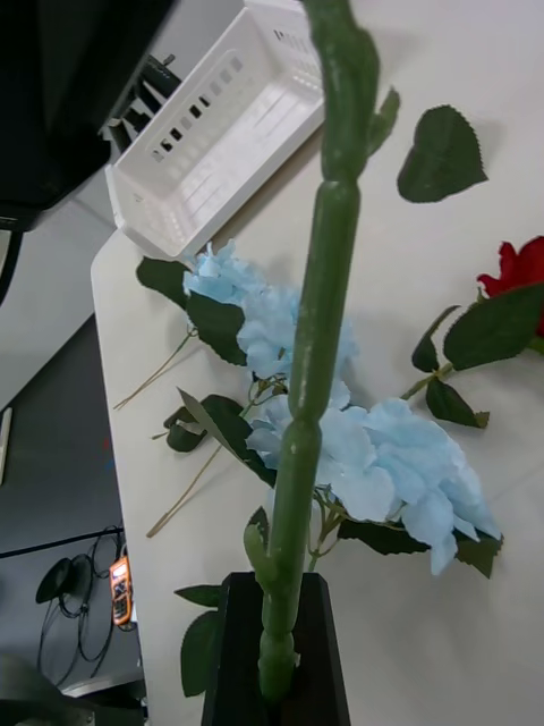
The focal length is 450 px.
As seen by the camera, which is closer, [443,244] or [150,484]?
[443,244]

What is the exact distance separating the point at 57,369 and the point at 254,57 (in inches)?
106.39

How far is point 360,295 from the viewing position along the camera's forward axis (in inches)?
17.43

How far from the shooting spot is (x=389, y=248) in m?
0.45

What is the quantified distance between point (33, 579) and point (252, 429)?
222.2cm

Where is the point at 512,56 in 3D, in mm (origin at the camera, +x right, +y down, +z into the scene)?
(253, -316, 452)

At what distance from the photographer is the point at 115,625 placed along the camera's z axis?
1.54 meters

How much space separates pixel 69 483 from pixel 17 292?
1.21 metres

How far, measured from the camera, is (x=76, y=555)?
1890 mm

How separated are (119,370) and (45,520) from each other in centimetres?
193.8

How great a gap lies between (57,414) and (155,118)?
91.14 inches

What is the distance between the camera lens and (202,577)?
0.41 m

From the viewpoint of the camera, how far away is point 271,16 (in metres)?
0.63

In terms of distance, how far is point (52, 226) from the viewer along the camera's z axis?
2.41m

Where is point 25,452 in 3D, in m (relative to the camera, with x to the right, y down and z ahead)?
(-1.491, 0.542, 2.740)

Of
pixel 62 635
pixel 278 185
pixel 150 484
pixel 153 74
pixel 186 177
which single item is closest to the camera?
pixel 150 484

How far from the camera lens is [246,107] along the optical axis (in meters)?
0.78

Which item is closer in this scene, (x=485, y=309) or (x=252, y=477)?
(x=485, y=309)

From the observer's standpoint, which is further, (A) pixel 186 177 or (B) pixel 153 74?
(B) pixel 153 74

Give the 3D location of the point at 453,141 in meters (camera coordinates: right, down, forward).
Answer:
(0.176, -0.209, 0.413)

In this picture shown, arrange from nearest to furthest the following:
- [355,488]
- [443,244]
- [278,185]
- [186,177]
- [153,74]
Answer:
1. [355,488]
2. [443,244]
3. [278,185]
4. [186,177]
5. [153,74]

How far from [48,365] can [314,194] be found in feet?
9.89

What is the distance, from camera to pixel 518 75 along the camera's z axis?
0.44 metres
